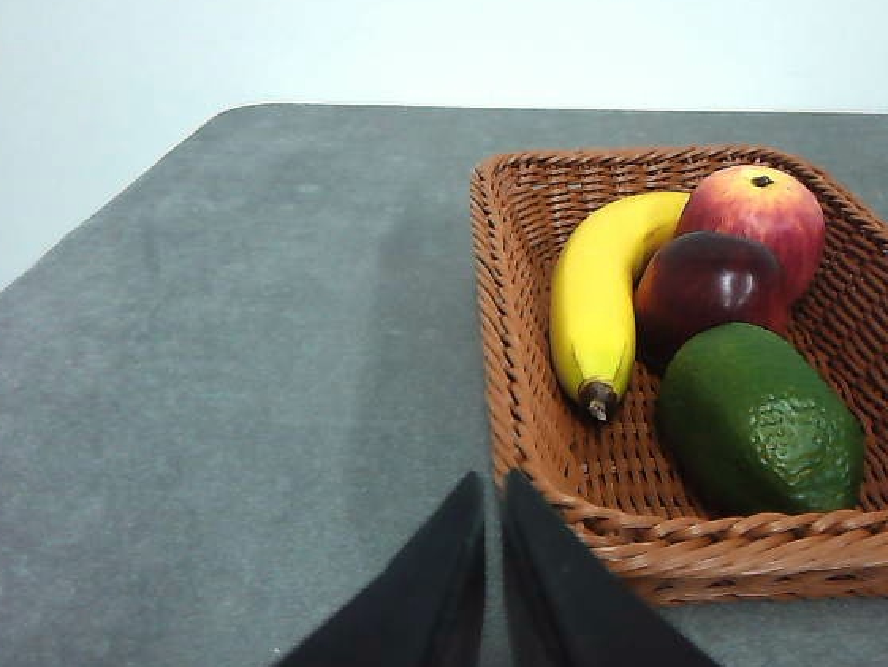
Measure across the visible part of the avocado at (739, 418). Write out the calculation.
Real size ≈ 7.3 cm
Opposite edges: (656, 418), (853, 418)
Size in pixels = 853 − 656 = 197 px
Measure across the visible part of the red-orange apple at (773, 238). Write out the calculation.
Real size ≈ 6.9 cm
Opposite edges: (707, 178), (813, 275)
Size in pixels = √((813 − 707)² + (275 − 178)²) = 144 px
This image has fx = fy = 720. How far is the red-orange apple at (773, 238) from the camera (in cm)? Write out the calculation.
Distance = focal length × real size ÷ size in pixels = 720 × 6.9 ÷ 144 = 34.5 cm
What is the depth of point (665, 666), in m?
0.069
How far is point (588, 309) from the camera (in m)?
0.313
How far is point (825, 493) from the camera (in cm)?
22.4
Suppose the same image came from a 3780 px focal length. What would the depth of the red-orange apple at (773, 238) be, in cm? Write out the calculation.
Distance = focal length × real size ÷ size in pixels = 3780 × 6.9 ÷ 144 = 181.1 cm
